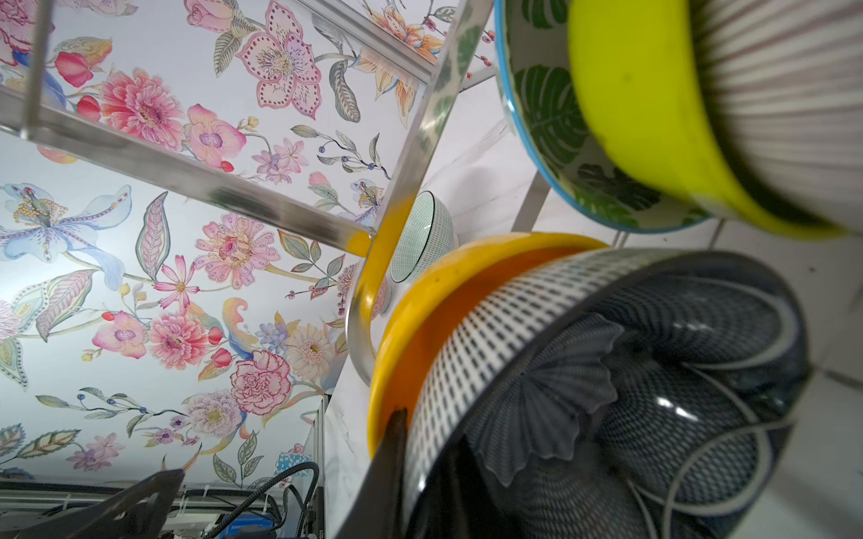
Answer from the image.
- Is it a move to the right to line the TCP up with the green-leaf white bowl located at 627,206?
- yes
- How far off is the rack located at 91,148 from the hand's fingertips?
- 13.7 cm
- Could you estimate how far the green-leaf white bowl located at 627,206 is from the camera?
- 10.3 cm
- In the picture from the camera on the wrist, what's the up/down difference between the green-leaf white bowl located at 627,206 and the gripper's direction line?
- up: 5.5 cm
